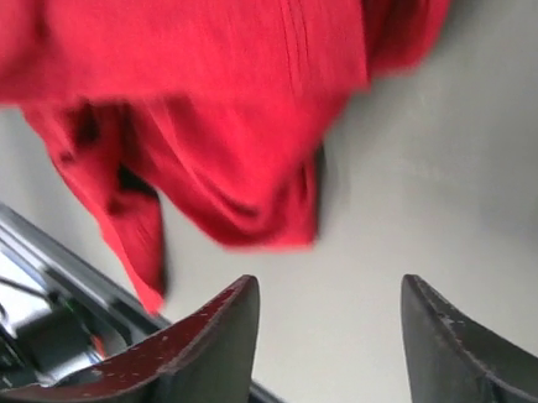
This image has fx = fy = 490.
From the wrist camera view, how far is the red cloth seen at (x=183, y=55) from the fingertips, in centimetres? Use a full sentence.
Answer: The distance separating the red cloth seen at (x=183, y=55) from the fingertips is 9.7 centimetres.
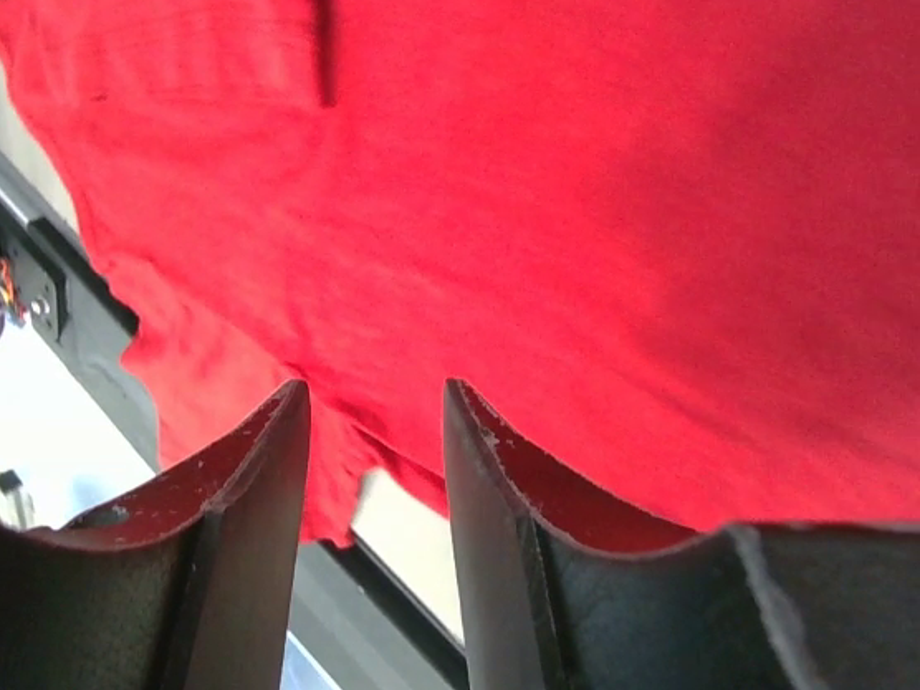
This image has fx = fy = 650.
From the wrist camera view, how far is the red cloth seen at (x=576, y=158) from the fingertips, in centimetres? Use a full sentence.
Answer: The distance separating the red cloth seen at (x=576, y=158) from the fingertips is 8.1 centimetres.
